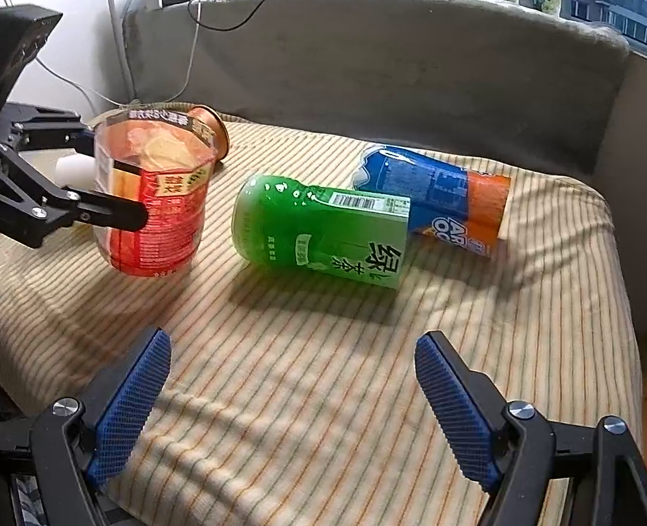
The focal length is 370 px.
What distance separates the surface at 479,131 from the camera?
About 421mm.
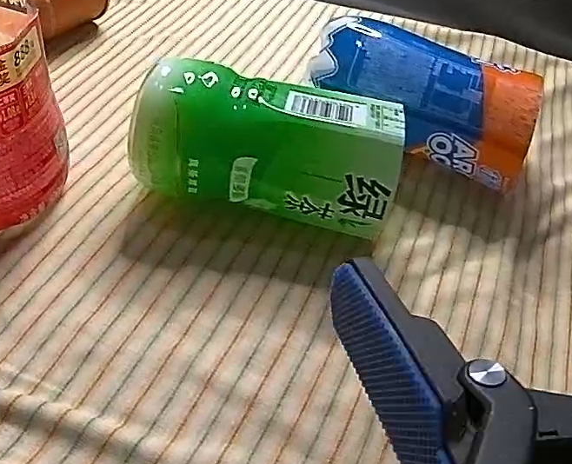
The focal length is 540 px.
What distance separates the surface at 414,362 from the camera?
About 90mm.
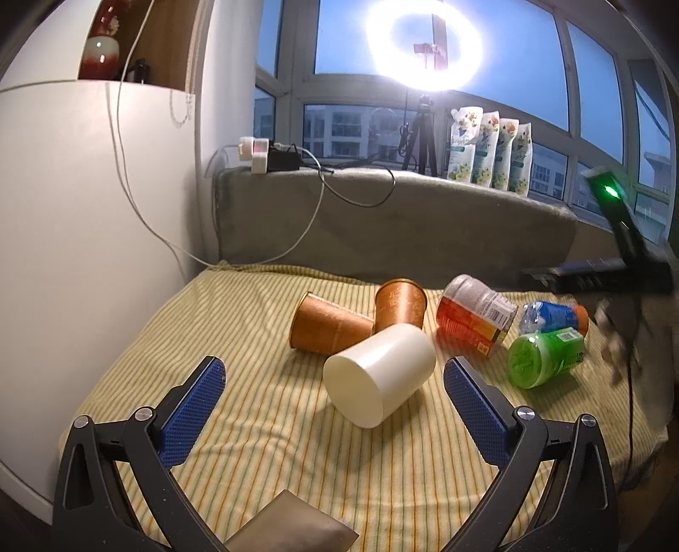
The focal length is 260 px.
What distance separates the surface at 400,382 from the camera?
About 201mm.
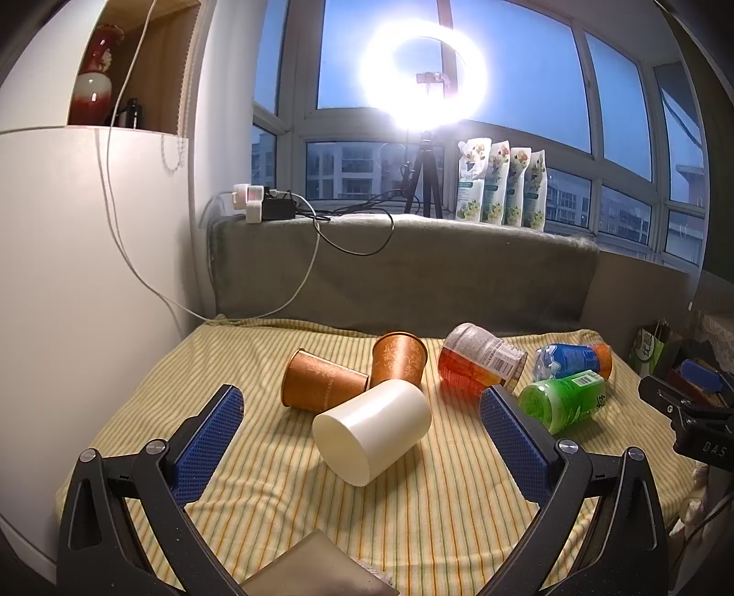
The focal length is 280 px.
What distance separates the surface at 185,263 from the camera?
About 494mm.
